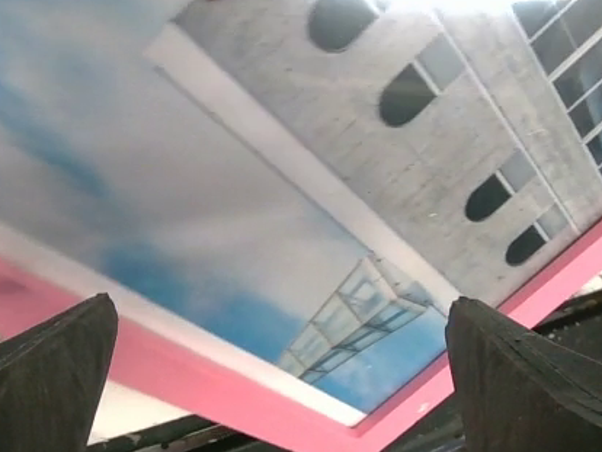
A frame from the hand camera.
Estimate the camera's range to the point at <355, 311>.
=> 0.237 metres
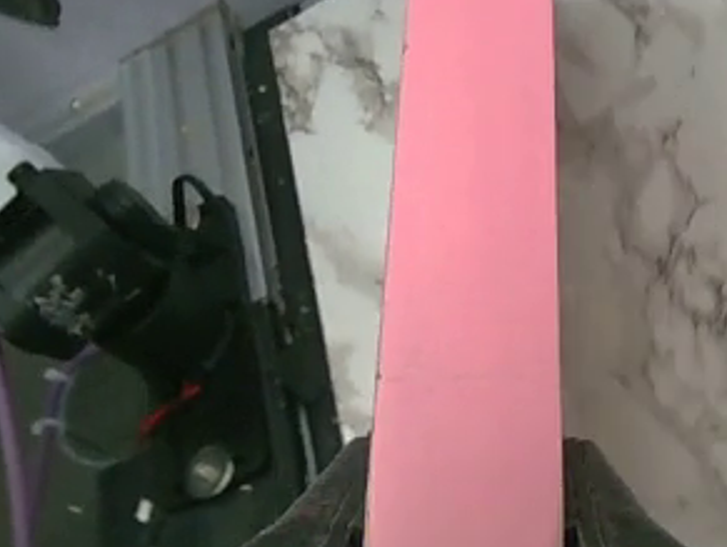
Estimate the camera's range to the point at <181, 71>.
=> 0.745 metres
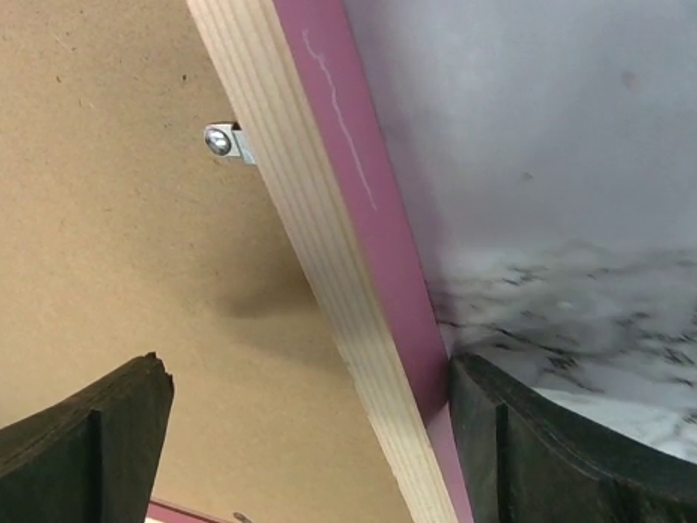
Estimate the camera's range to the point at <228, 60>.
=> 0.100 metres
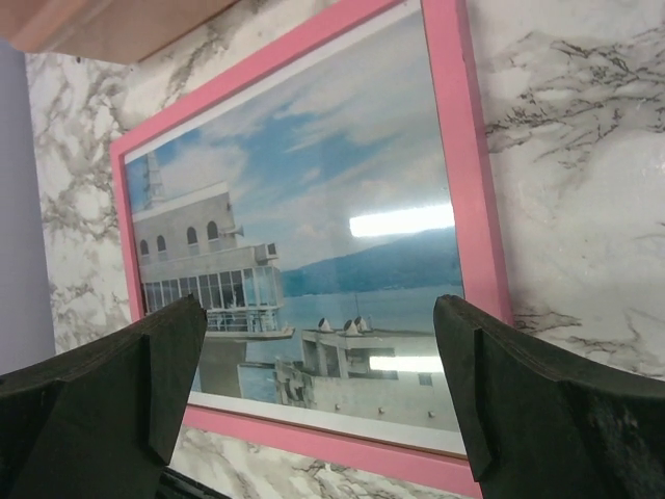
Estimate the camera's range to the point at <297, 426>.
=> 0.349 metres
